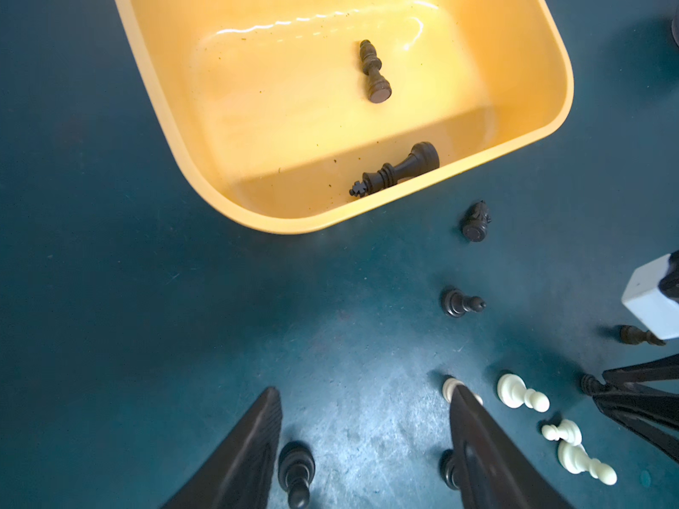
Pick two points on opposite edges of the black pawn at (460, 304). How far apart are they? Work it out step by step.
Actual size ≈ 2.9 cm
Edges: (441, 297), (480, 312)
Size in pixels = √((480 − 441)² + (312 − 297)²) = 42 px
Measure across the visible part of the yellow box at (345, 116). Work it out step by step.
Actual size ≈ 22.1 cm
Edges: (157, 116), (566, 116)
Size in pixels = 566 − 157 = 409 px
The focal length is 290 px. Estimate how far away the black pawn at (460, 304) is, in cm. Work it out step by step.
Distance = focal length × actual size ÷ size in pixels = 290 × 2.9 ÷ 42 = 20.0 cm
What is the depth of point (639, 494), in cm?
22.8
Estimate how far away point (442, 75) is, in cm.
23.3
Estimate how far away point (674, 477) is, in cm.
23.9
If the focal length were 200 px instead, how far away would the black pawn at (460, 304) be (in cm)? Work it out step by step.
Distance = focal length × actual size ÷ size in pixels = 200 × 2.9 ÷ 42 = 13.8 cm
